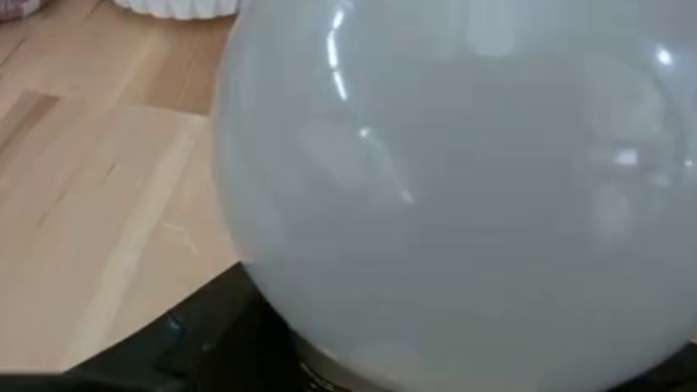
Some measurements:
[request] How much further from the lens than the lightbulb at (498, 134) is the surface at (5, 62) in inches?
[reply] Along the viewing axis, the surface at (5, 62) lies beyond the lightbulb at (498, 134) by 7.8 inches.
[request] What's the range from the camera to the surface at (32, 79) in inches?
[reply] From the viewpoint of this photo, the surface at (32, 79) is 9.7 inches away.
[request] how far past the surface at (27, 275) is the surface at (207, 36), depth-wise
Report lengths in inches.
[reply] Taking the surface at (27, 275) as the reference, the surface at (207, 36) is farther away by 3.6 inches.
[request] What's the 3D distance the lightbulb at (498, 134) to the surface at (262, 175) in inches?
[reply] Going straight from the lightbulb at (498, 134) to the surface at (262, 175) covers 1.0 inches.
[request] Assess if the surface at (262, 175) is at a larger distance from the camera than the surface at (141, 227). Return a boolean.
[reply] false
[request] What's the depth to the surface at (515, 274) in inches?
[reply] Relative to the camera, the surface at (515, 274) sits at a depth of 2.2 inches.
